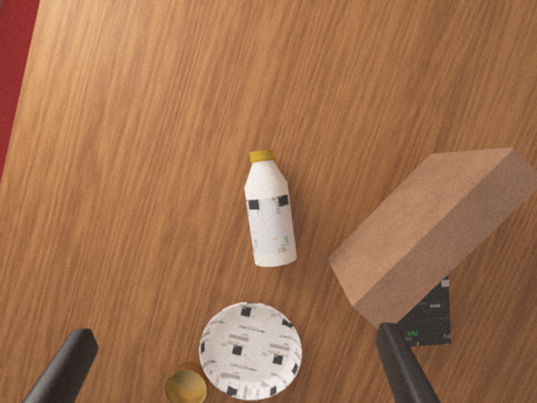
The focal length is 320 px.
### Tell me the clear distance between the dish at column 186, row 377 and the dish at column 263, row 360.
approx. 8 millimetres

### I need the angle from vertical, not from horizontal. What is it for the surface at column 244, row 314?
approx. 90 deg

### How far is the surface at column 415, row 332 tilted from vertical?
approx. 90 deg

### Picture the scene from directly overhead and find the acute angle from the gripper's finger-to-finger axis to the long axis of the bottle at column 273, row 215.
approx. 83 deg

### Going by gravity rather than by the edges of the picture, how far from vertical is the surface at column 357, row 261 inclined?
approx. 0 deg

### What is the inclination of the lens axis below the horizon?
approx. 83 deg

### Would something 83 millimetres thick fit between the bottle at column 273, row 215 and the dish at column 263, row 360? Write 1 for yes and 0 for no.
0

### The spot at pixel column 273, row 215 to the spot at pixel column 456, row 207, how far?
approx. 187 millimetres

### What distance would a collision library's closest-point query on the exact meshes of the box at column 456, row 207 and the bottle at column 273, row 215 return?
approx. 44 millimetres

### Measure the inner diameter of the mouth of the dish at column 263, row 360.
approx. 135 millimetres

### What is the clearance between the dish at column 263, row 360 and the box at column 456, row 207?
approx. 93 millimetres

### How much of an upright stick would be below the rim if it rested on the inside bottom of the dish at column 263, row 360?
approx. 18 millimetres

